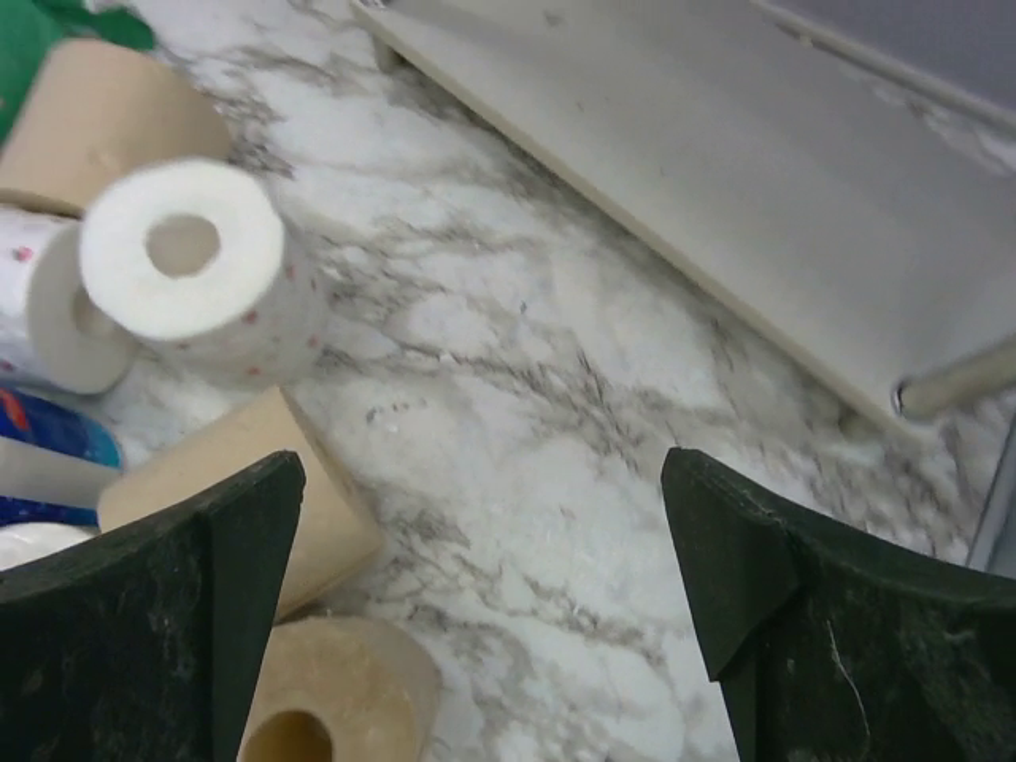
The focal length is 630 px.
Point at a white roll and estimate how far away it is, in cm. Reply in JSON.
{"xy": [189, 272], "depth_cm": 34.9}
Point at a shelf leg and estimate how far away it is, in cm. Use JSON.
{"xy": [953, 383], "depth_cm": 33.8}
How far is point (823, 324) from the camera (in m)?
0.385
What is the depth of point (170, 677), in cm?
9.0
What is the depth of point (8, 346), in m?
0.343
